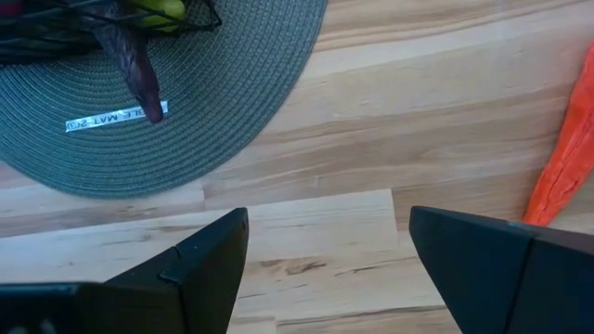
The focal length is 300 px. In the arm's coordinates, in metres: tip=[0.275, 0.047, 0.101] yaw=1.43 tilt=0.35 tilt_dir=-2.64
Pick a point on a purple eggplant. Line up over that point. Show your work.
Purple eggplant: pixel (135, 60)
Going straight down, the gripper lands at: (351, 180)
Gap right in the picture ≈ -0.130 m
Gap up in the picture ≈ 0.078 m
Picture right, in the arm's axes = (cos(yaw), sin(yaw)) = (cos(1.43), sin(1.43)) = (0.140, 0.990)
Picture up, in the arm's axes = (-sin(yaw), cos(yaw)) = (-0.990, 0.140)
Move = gap right × picture right + gap up × picture up = -0.130 × (0.140, 0.990) + 0.078 × (-0.990, 0.140) = (-0.095, -0.118) m
Target = tip + move = (0.275, 0.047) + (-0.095, -0.118) = (0.180, -0.071) m
Distance to move = √((-0.095)² + (-0.118)²) = 0.151 m
Lined up before moving (within 0.02 m)? 0.151 ≥ 0.02, so no
